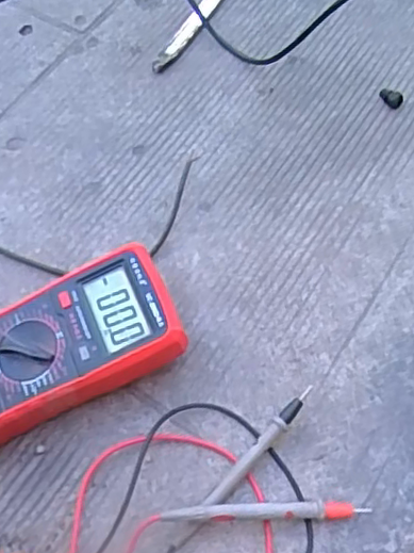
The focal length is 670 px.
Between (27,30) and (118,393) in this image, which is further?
(27,30)

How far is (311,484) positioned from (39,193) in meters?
0.331

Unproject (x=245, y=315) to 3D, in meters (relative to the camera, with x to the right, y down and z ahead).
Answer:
(0.030, 0.031, 0.530)

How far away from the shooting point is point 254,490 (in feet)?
1.530

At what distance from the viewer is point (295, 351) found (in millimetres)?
513

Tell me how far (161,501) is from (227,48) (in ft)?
1.392

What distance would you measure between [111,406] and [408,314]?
9.33 inches

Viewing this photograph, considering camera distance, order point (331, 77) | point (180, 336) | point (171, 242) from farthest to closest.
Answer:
point (331, 77)
point (171, 242)
point (180, 336)

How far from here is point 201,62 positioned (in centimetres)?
64.5

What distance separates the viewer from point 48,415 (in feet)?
1.579

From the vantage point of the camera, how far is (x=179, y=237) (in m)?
0.563

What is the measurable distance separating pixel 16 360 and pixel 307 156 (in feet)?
0.987

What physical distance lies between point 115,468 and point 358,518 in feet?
0.556

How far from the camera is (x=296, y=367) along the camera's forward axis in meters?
0.508

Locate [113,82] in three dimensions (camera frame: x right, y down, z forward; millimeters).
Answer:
(-91, -189, 641)

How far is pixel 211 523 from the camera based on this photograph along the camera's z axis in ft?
1.520

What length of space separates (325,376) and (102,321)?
6.67 inches

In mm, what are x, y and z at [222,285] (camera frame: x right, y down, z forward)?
(13, 6, 543)

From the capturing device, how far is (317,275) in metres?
0.539

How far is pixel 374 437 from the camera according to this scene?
0.479 meters

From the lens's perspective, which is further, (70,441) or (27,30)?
(27,30)

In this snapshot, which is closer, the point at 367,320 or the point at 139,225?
the point at 367,320

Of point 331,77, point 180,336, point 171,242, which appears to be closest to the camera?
point 180,336
